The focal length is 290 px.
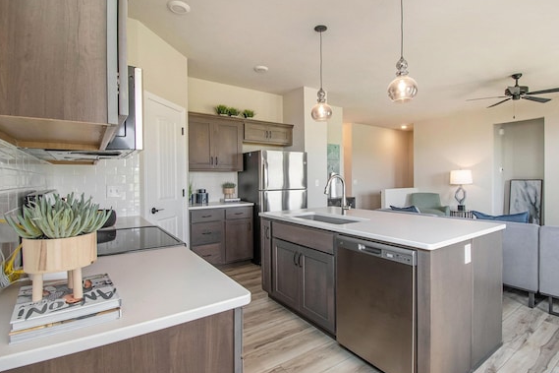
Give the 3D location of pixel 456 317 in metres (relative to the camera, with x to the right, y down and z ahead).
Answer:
(1.03, 0.76, 1.67)

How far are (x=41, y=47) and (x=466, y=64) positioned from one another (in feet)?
14.6

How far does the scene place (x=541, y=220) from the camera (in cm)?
552

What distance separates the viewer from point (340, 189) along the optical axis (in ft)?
19.2

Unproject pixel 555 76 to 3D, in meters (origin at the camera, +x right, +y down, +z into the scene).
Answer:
(4.05, -1.61, 4.08)

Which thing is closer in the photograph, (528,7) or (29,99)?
(29,99)

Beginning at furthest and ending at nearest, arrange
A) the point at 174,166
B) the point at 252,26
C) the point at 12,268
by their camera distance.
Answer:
the point at 174,166
the point at 252,26
the point at 12,268

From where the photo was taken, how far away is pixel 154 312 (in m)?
0.81

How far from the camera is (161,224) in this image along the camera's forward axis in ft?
10.9

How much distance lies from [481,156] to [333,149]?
3.25 meters

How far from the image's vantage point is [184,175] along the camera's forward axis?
368 cm

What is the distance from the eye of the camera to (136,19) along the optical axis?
111 inches

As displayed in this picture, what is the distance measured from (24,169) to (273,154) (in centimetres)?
317

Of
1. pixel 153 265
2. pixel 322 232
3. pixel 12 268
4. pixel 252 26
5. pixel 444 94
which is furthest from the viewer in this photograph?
pixel 444 94

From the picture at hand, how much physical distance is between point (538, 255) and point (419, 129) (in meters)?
5.33

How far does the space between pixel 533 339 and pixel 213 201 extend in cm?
399

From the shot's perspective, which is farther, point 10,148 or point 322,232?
point 322,232

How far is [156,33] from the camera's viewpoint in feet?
10.2

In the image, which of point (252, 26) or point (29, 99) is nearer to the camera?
point (29, 99)

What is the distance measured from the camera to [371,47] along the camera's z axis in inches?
130

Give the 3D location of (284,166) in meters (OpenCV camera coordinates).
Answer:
(0.08, -0.30, 4.45)

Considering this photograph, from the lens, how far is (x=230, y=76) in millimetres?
4305

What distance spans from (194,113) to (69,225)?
3.57m
